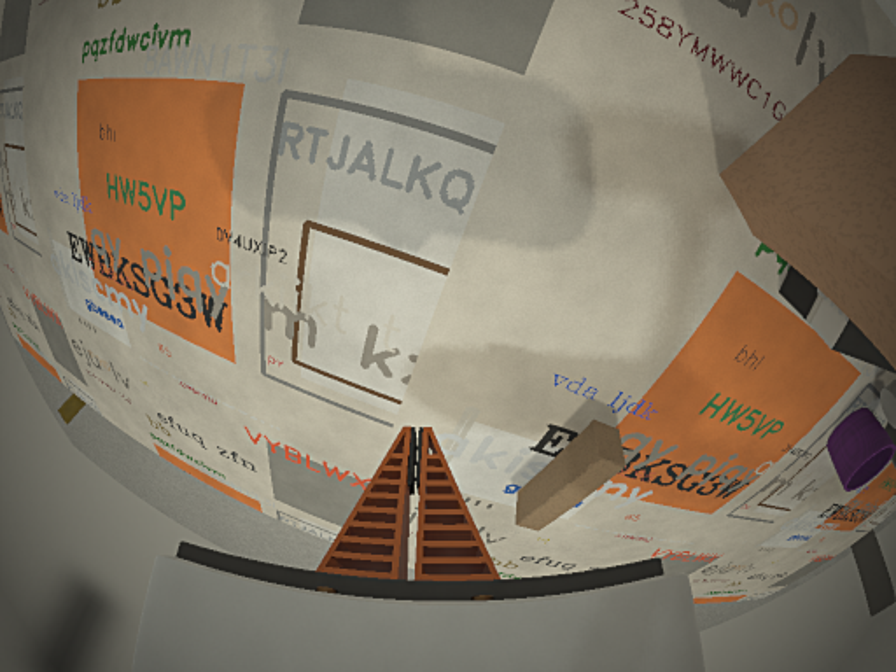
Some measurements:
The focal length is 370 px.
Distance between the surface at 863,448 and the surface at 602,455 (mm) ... 205 mm
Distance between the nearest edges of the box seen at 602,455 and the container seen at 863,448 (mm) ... 186 mm
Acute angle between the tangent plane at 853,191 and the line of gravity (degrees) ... 0 deg
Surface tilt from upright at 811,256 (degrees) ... 0 deg
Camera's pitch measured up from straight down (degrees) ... 36 deg
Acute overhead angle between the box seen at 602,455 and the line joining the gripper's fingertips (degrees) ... 68 deg
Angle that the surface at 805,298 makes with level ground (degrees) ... 90 deg
